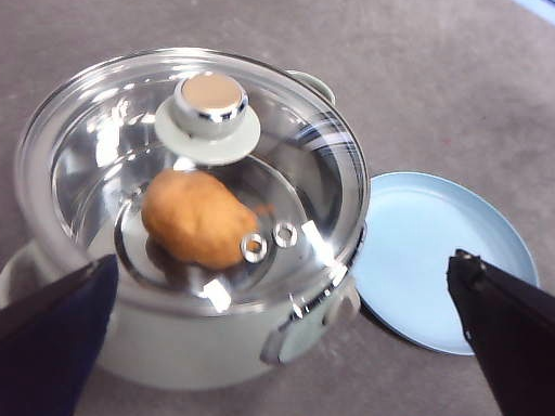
the lid at (228, 121) forward offset from the fingertips along the approach axis	19 cm.
remaining stroke from the gripper tips to the plate at (423, 216)	37 cm.
the plate at (423, 216) L/R of the gripper	Right.
fingertip-to-round knob at (208, 107) lateral offset	Left by 5 cm.
